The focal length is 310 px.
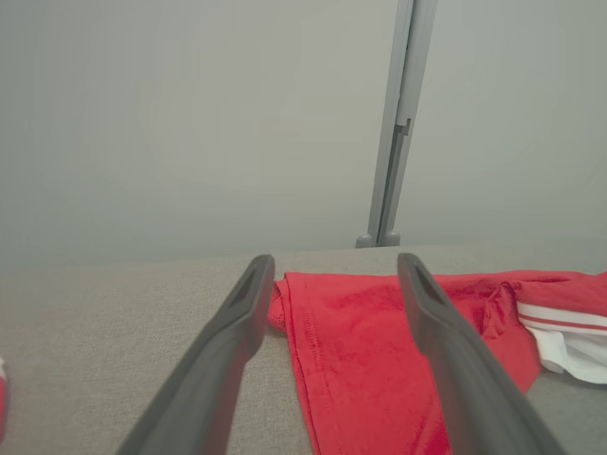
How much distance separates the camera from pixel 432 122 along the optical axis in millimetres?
646

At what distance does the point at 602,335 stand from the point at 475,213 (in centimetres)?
61.1

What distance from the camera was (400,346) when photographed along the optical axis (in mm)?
243

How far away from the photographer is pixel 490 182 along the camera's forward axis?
2.416 feet

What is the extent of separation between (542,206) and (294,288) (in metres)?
0.847

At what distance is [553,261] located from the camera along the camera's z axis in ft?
1.311

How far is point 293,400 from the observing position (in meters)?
0.213

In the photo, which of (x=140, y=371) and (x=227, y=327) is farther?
(x=140, y=371)

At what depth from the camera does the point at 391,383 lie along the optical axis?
0.711 feet

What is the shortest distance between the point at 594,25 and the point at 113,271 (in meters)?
1.005

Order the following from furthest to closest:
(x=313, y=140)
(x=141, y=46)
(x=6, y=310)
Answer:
1. (x=313, y=140)
2. (x=141, y=46)
3. (x=6, y=310)

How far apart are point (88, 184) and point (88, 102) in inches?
5.48

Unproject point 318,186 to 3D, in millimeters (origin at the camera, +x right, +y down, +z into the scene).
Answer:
(31, -86, 660)

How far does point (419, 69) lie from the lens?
1.940 ft

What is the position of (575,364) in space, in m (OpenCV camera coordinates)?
(0.213, 0.109, 0.221)

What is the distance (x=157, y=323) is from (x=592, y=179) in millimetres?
1075

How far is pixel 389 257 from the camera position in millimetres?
406

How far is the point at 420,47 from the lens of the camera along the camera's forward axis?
1.882 ft

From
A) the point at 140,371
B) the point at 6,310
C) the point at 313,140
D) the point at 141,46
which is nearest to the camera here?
the point at 140,371

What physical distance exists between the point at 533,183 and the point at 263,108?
27.88 inches

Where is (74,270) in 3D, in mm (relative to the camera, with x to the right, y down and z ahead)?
(-255, 48, 376)

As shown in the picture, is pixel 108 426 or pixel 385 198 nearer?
pixel 108 426

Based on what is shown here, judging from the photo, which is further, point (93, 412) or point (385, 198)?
point (385, 198)
